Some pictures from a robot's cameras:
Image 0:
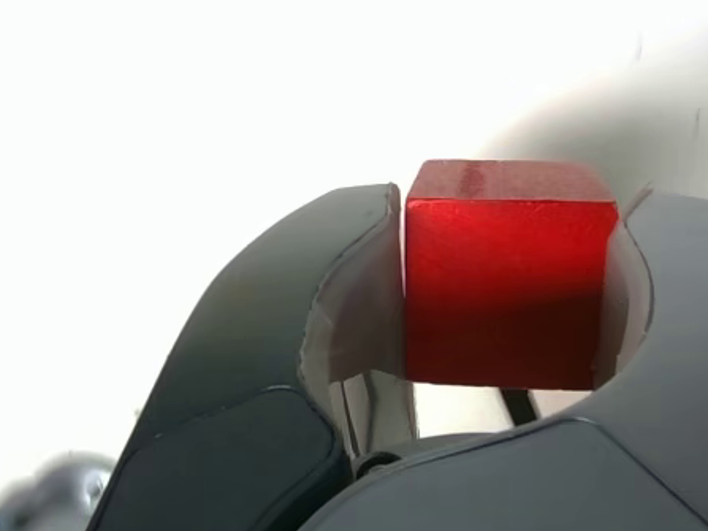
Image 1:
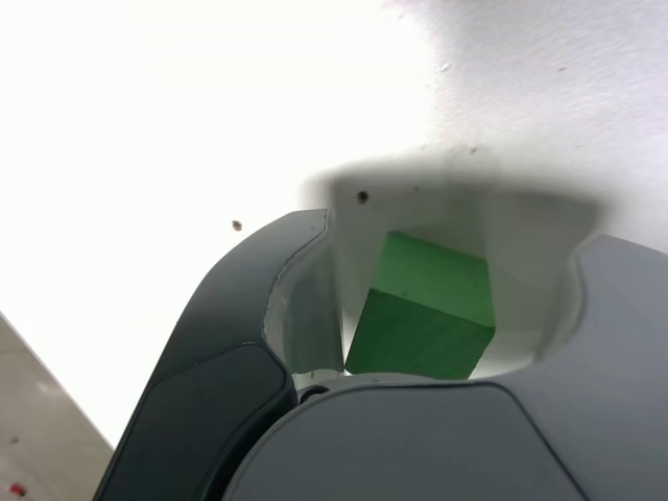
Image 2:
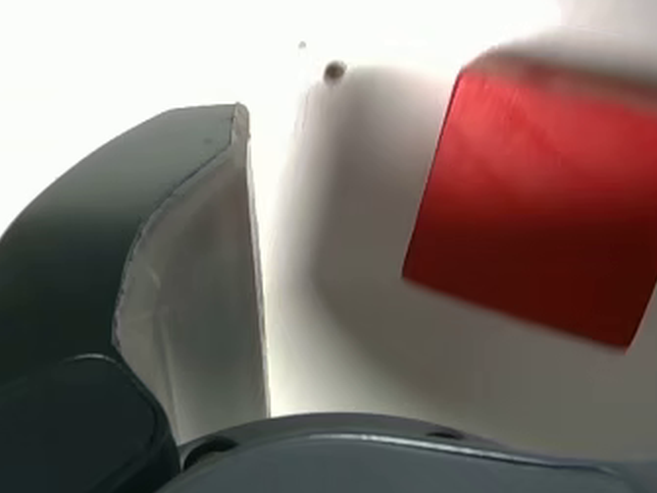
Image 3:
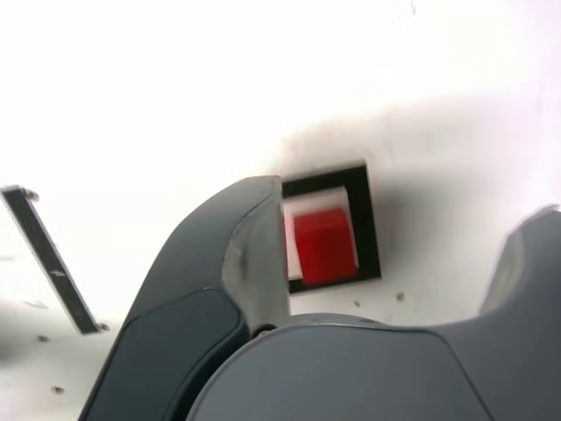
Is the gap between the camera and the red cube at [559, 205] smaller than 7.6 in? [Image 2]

yep

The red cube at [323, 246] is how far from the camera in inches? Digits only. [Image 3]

10

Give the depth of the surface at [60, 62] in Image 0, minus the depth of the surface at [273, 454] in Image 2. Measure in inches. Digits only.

11

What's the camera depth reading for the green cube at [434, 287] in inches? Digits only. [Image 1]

5

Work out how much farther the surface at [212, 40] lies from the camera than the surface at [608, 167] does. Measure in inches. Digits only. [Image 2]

2

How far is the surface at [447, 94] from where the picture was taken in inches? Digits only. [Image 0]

12

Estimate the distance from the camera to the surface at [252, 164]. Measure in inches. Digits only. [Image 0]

13

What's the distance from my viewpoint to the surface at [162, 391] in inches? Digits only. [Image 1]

3

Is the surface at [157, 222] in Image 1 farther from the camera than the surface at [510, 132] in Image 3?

nope

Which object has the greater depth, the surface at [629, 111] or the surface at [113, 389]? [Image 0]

surface at [113, 389]

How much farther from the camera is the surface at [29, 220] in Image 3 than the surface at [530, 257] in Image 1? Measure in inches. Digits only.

5

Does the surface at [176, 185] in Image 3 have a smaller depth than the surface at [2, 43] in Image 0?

yep

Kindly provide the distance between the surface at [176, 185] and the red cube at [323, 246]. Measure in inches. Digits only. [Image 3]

5

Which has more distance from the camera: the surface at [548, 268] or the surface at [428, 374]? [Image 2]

surface at [428, 374]

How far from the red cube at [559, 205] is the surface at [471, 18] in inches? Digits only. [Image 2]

2

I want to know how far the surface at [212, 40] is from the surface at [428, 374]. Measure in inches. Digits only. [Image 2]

4

